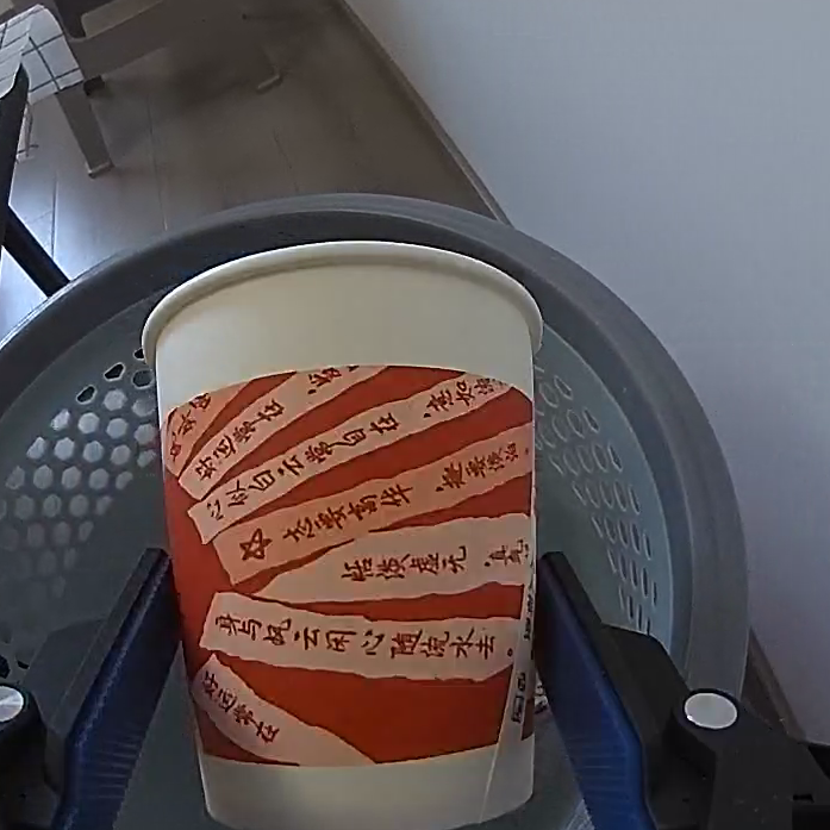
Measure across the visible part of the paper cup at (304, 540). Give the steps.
Physical span ~ 5.2 cm
Edge pixels: (170, 540), (534, 540)
Span in the image = 534 - 170 = 364 px
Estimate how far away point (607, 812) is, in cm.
7.2
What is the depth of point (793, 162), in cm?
24.9
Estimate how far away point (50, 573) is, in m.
0.274
